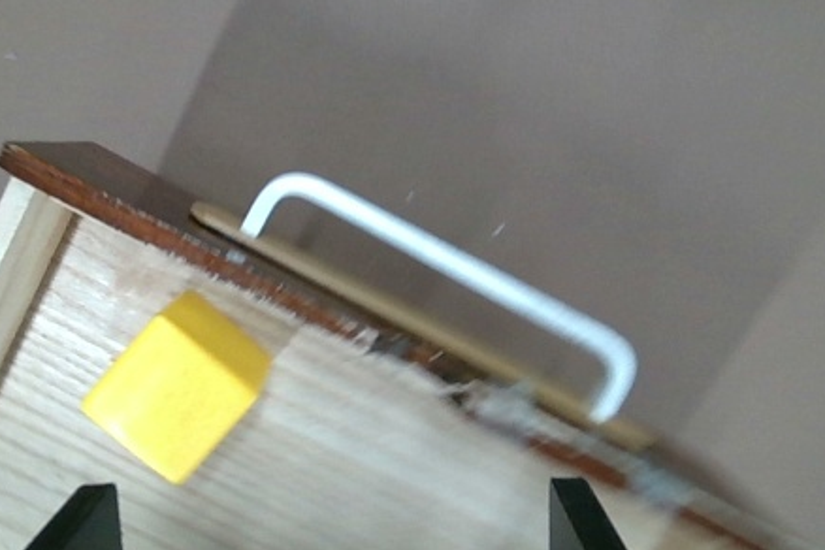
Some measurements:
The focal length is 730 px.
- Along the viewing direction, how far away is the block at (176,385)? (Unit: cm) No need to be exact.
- ~27 cm
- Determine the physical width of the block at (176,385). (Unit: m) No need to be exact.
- ~0.06 m
